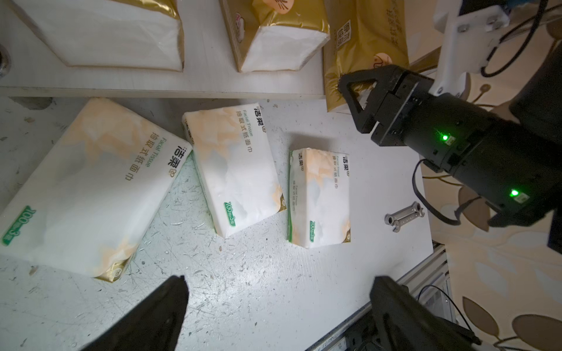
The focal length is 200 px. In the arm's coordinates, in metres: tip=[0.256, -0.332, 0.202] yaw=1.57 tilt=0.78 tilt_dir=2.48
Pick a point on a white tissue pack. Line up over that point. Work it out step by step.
White tissue pack: at (319, 170)
Spot straight below the gripper: (206, 232)
Offset right in the image: about 0.140 m
Offset up in the image: about 0.079 m
Image right, in the arm's axes = (cos(yaw), sin(yaw)) = (cos(1.57), sin(1.57)) = (0.001, 1.000)
Image up, in the arm's axes = (-sin(yaw), cos(yaw)) = (-1.000, 0.001)
Move = offset right * image right + offset up * image up = 0.140 * (0.001, 1.000) + 0.079 * (-1.000, 0.001) = (-0.079, 0.140) m
Target = tip + move = (0.256, -0.332) + (-0.079, 0.140) = (0.177, -0.192) m
Distance to move = sqrt((-0.079)^2 + 0.140^2) = 0.161 m
Lined up already (within 0.02 m)? 0.161 >= 0.02, so no
